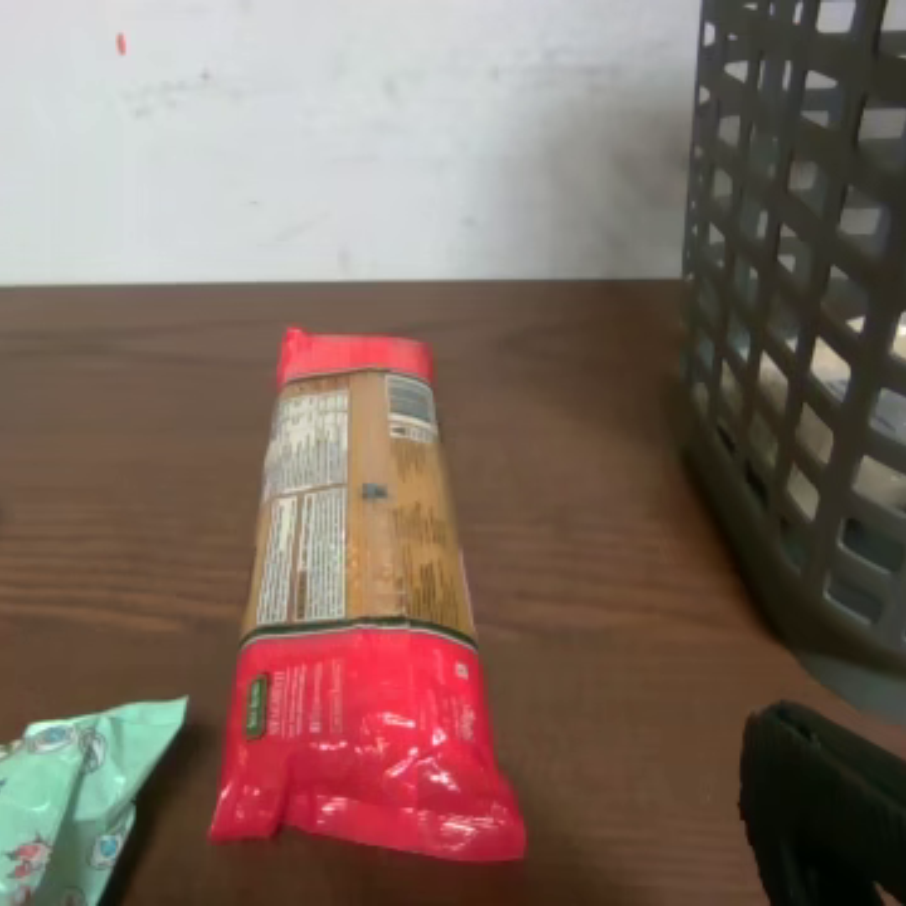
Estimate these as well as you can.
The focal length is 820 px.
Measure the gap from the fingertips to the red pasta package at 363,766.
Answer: That's about 16.0cm.
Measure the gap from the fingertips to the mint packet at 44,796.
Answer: That's about 15.5cm.
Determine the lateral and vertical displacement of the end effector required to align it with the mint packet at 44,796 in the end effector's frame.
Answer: You'd move 7.9cm left and 10.5cm down.
